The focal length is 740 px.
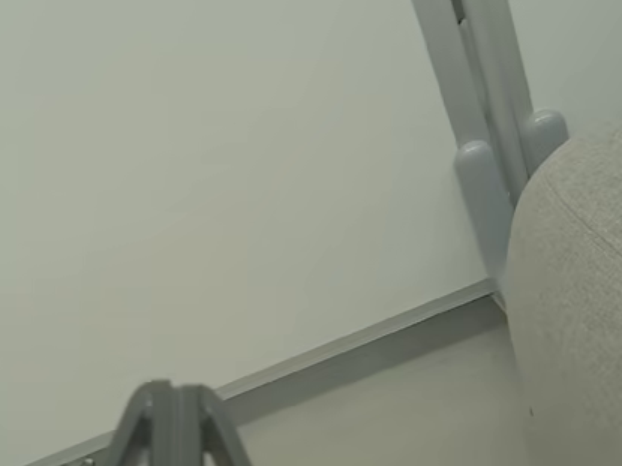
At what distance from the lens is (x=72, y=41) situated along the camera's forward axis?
27.01 inches

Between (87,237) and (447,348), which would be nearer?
(87,237)

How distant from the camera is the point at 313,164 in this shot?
0.772m

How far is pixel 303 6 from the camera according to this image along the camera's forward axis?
2.340 ft

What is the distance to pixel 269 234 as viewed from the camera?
31.30 inches

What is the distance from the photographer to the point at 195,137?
0.742m

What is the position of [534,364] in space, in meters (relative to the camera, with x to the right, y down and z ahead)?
(0.138, 0.085, 0.492)

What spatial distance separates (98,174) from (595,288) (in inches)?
19.48

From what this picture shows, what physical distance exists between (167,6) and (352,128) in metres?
0.213

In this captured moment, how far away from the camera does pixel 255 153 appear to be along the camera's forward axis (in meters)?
0.758

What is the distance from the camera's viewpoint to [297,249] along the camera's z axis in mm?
808

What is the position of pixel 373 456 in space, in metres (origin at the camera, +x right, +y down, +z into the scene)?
(0.068, 0.239, 0.790)

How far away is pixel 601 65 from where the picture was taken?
2.535 ft

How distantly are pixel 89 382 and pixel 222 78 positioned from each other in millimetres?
383

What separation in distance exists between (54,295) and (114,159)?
0.173 m

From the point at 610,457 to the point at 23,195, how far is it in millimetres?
581

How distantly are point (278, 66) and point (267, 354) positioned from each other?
1.058 feet

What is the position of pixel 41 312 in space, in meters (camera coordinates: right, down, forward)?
(-0.301, 0.087, 0.787)

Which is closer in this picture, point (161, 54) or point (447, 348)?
point (161, 54)

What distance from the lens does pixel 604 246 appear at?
415 millimetres

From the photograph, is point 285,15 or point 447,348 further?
point 447,348
